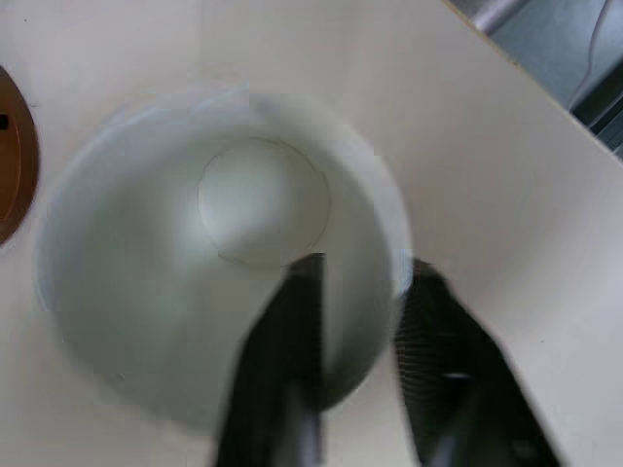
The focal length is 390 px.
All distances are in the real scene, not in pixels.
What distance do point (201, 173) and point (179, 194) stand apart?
0.010m

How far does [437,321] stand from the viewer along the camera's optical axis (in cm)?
7.1

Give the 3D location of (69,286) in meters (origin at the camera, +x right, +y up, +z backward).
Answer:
(-0.049, -0.010, -0.077)

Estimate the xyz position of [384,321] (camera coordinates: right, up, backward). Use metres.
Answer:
(0.014, -0.017, -0.077)

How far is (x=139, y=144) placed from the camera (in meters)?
0.075

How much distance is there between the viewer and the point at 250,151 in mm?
127

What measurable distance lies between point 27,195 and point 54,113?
0.039 meters

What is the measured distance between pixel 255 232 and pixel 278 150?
0.029m

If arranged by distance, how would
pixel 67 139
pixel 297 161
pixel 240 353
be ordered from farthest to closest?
pixel 67 139 → pixel 297 161 → pixel 240 353

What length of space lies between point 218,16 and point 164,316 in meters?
0.117

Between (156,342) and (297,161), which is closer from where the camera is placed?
(156,342)

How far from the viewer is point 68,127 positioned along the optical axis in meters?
0.172

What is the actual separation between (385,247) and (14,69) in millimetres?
193

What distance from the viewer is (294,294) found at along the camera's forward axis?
2.83 inches

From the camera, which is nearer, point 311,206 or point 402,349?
point 402,349

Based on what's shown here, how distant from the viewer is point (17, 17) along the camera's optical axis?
0.169m

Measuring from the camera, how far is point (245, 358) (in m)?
0.066

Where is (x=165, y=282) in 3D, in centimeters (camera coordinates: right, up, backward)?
(-4.2, -1.4, -11.0)

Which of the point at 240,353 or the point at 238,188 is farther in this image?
the point at 238,188

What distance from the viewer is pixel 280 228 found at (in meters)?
0.130

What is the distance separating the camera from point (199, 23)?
15.1cm

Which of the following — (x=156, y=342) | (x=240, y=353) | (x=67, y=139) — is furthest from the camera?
(x=67, y=139)
